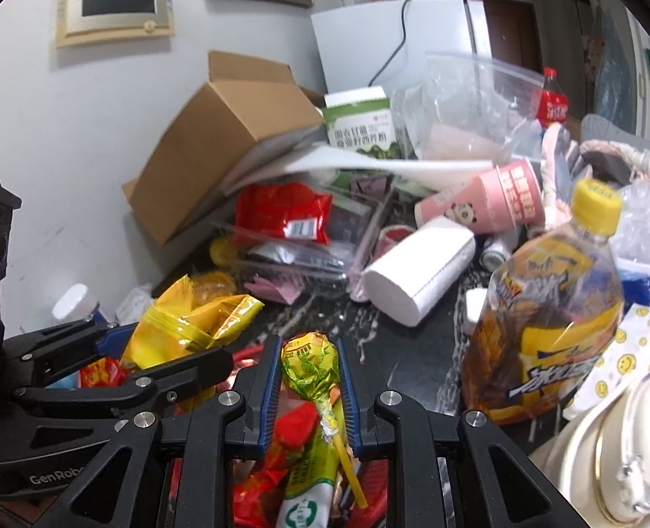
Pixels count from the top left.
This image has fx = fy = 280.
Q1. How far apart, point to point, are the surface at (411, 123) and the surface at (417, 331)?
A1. About 371 mm

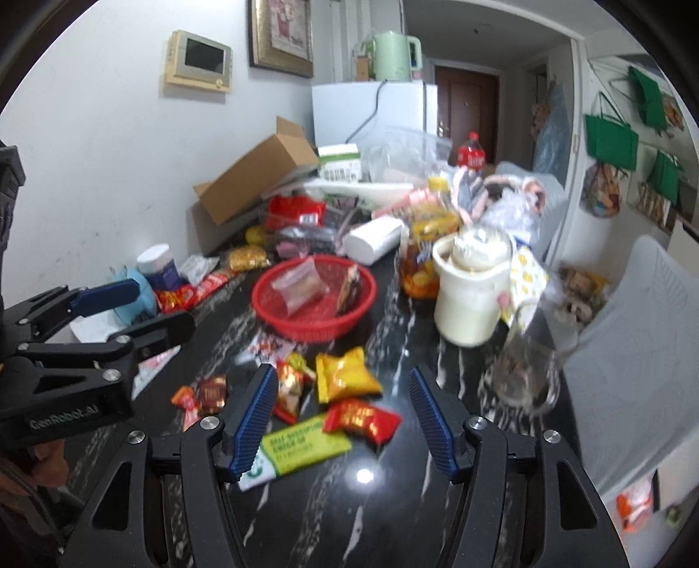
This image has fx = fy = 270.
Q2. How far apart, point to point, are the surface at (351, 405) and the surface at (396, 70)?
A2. About 1128 mm

